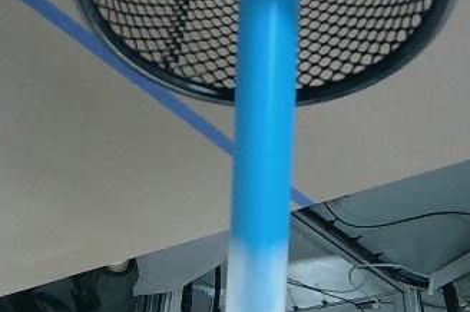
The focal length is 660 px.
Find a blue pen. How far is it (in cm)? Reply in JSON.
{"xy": [262, 109], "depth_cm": 13.6}
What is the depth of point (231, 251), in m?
0.139
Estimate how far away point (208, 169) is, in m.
0.405
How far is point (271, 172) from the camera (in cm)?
13.5
